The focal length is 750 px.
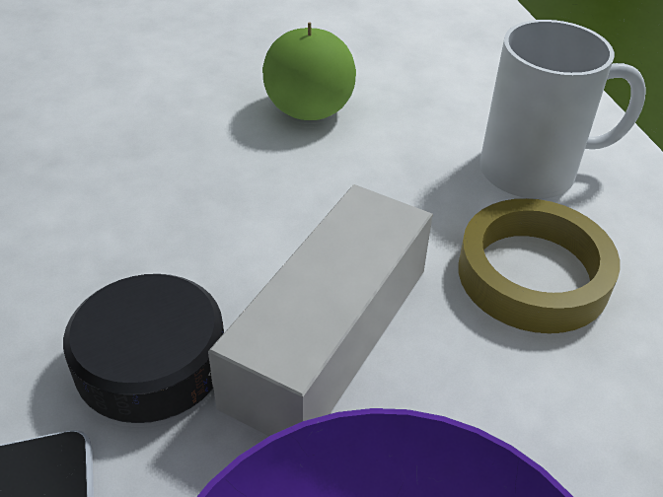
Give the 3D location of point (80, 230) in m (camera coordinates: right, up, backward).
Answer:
(-0.171, 0.012, -0.520)

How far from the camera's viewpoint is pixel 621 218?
0.54 meters

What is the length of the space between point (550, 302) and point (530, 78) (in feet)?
0.50

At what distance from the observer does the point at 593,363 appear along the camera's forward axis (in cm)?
44.6

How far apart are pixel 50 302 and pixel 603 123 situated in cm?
45.4

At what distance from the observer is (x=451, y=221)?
534mm

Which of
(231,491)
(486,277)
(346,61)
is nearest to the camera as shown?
(231,491)

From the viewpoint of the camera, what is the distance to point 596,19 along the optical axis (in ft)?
7.46

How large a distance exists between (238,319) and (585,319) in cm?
21.7

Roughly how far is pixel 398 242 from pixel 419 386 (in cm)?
8.5

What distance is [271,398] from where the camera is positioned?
0.38 m

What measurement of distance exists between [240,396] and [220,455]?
34 mm

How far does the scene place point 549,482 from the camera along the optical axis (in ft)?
1.09

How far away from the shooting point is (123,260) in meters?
0.50

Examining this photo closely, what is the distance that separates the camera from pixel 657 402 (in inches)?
16.77

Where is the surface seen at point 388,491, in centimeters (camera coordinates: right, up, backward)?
(2.8, -11.8, -36.5)

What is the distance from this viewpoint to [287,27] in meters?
0.73

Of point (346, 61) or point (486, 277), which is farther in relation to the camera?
point (346, 61)

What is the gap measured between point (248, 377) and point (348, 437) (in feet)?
0.19

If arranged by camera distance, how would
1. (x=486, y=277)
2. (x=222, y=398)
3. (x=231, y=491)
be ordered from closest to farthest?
(x=231, y=491), (x=222, y=398), (x=486, y=277)

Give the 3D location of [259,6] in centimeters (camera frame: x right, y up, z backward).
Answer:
(-7.2, 24.4, -75.9)

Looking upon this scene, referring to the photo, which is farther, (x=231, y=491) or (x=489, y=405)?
(x=489, y=405)
